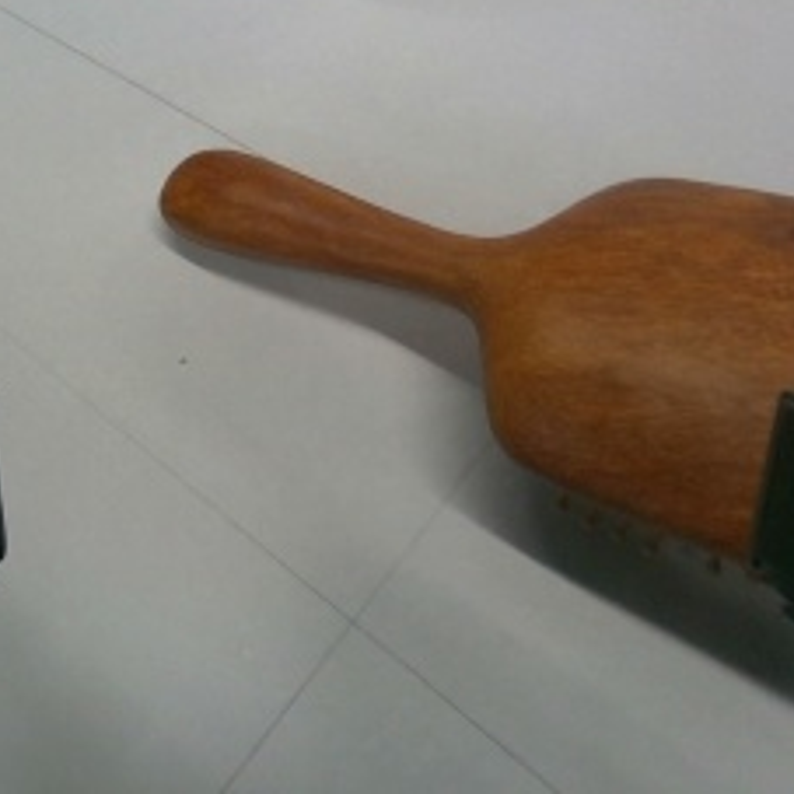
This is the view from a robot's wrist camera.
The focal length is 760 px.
Query: What gripper opening do I need for the narrow handle at 239,204? Report lengths in centimetres. Answer in a sentence.
Result: To fit around the narrow handle at 239,204, the fingers should spread 2.3 cm.
